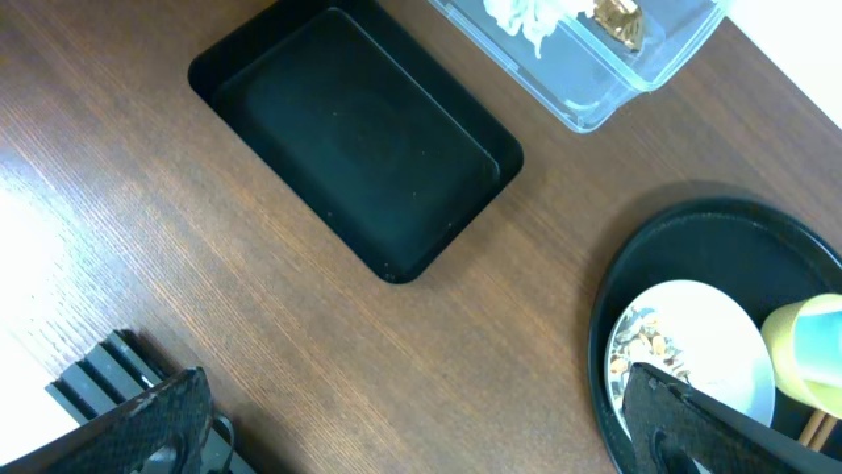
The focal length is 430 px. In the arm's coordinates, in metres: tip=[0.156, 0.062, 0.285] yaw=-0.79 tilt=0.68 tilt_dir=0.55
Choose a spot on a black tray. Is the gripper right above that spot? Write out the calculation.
Black tray: pixel (390, 150)
Spot straight below the gripper: (357, 342)
Error right in the picture ~ 0.025 m
Error up in the picture ~ 0.183 m
Picture right, in the arm's axes = (cos(yaw), sin(yaw)) = (cos(-0.79), sin(-0.79)) = (0.704, -0.710)
Picture up, in the arm's axes = (-sin(yaw), cos(yaw)) = (0.710, 0.704)
Move = error right * picture right + error up * picture up = 0.025 * (0.704, -0.710) + 0.183 * (0.710, 0.704) = (0.148, 0.111) m
Target = tip + move = (0.156, 0.062) + (0.148, 0.111) = (0.304, 0.173) m
Distance to move = sqrt(0.148**2 + 0.111**2) = 0.185 m
Lined up (within 0.02 m)? 0.185 >= 0.02, so no
